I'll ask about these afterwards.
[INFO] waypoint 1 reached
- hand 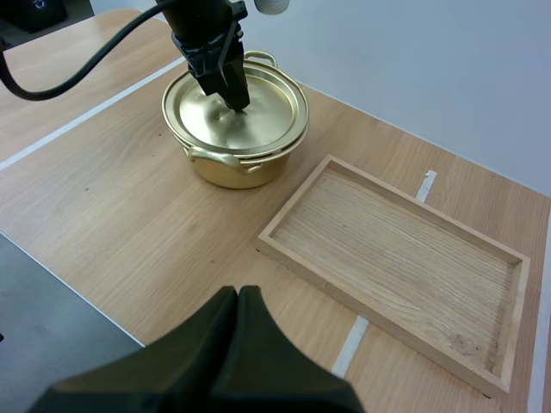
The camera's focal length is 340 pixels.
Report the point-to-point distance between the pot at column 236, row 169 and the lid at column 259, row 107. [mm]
92 millimetres.
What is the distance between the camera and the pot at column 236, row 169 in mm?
349 millimetres.
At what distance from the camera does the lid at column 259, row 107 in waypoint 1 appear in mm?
393 millimetres.
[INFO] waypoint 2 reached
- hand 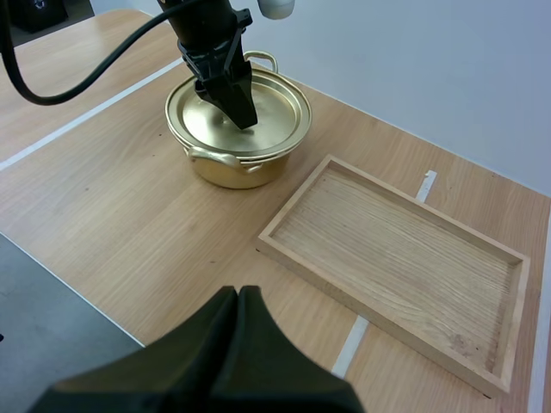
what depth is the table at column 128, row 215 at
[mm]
373 millimetres.
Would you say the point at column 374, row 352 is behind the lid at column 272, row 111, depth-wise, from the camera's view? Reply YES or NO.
NO.
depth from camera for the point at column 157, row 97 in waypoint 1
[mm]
502 millimetres.
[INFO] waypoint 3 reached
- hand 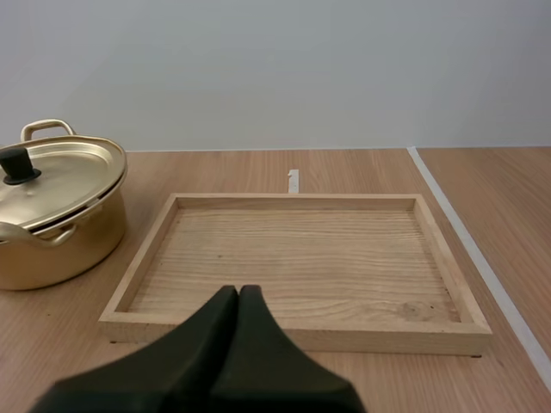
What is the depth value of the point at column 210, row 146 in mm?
484 millimetres.
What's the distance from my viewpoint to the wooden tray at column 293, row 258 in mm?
292 millimetres.
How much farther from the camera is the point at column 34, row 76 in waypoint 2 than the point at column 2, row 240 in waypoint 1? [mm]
154 millimetres.
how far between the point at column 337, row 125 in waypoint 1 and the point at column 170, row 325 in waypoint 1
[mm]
363 millimetres.
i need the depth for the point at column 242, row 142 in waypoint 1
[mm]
358 millimetres.
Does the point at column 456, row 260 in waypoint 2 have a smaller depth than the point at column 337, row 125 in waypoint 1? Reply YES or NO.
YES.
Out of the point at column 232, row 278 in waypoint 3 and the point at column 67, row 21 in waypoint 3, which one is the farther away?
The point at column 67, row 21 in waypoint 3.
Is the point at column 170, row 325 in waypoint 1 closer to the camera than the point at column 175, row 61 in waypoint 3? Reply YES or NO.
YES.
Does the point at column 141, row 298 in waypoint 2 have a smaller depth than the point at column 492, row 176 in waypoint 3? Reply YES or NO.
YES.
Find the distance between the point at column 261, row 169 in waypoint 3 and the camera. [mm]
436 millimetres.
